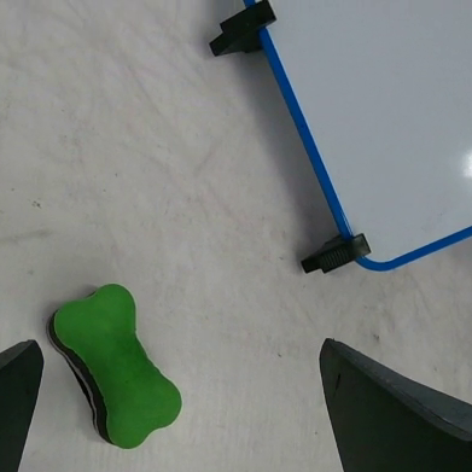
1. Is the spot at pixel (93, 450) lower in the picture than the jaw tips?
Yes.
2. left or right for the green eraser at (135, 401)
I'm going with left.
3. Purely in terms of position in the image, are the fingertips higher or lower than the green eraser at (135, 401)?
In the image, the fingertips appear higher than the green eraser at (135, 401).
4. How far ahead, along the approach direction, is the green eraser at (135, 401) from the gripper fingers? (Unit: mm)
18 millimetres forward.
